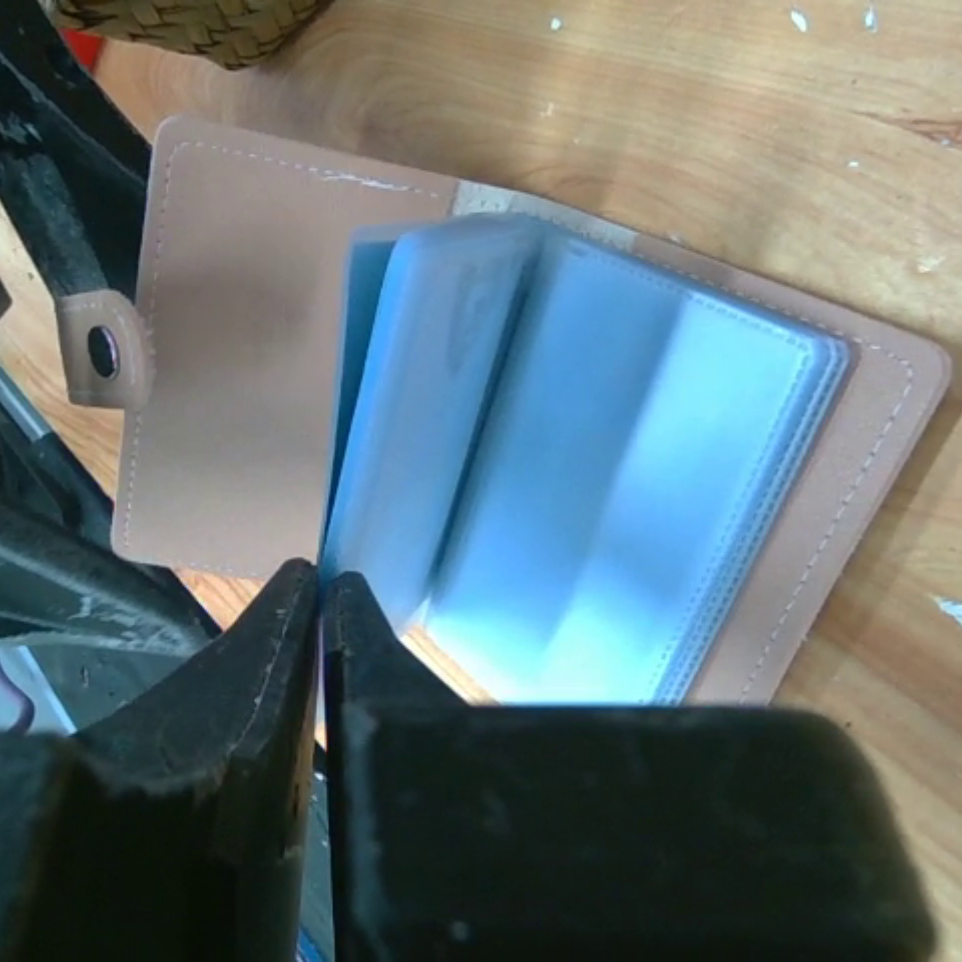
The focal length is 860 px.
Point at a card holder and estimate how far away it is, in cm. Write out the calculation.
Location: (592, 405)
Endpoints: (473, 677), (637, 262)
Size in pixels = √((637 - 473)² + (677 - 262)²) = 446 px
Physical size ≈ 9.0 cm
Distance from the camera = focal length · physical size / size in pixels = 860 · 9.0 / 446 = 17.4 cm
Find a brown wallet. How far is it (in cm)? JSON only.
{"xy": [261, 201], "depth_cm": 16.5}
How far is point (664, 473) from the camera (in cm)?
15.3
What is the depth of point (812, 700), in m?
0.148
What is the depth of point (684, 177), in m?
0.154
